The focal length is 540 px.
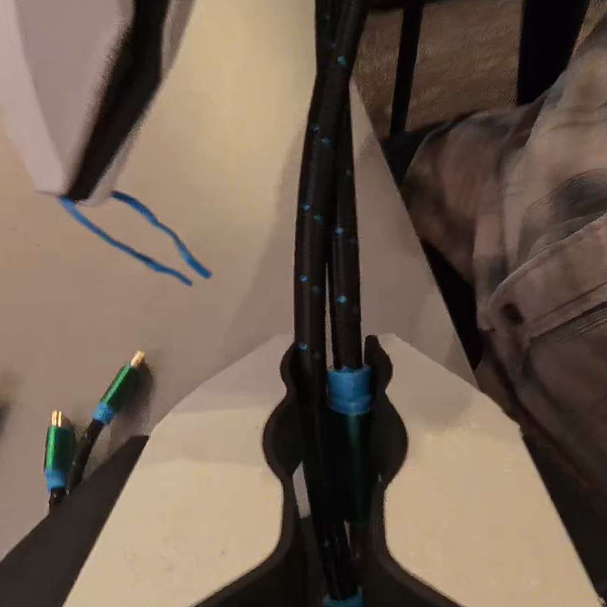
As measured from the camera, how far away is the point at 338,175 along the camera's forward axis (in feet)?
0.378

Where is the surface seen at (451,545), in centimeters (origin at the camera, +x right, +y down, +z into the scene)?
(2.0, 3.4, 6.8)

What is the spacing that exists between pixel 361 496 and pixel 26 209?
322 mm

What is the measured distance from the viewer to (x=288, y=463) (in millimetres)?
101

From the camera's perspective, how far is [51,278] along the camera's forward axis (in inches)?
13.25

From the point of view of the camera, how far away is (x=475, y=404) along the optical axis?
97mm

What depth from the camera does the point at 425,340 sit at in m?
0.300

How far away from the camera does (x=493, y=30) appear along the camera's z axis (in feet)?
4.588

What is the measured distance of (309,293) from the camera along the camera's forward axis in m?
0.112

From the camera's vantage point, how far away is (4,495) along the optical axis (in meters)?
0.284

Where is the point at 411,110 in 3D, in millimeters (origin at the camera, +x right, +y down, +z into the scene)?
(261, -430, 1323)

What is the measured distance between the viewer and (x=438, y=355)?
0.970 feet

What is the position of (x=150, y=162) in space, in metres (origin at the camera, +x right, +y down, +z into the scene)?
(-0.094, -0.083, 0.365)
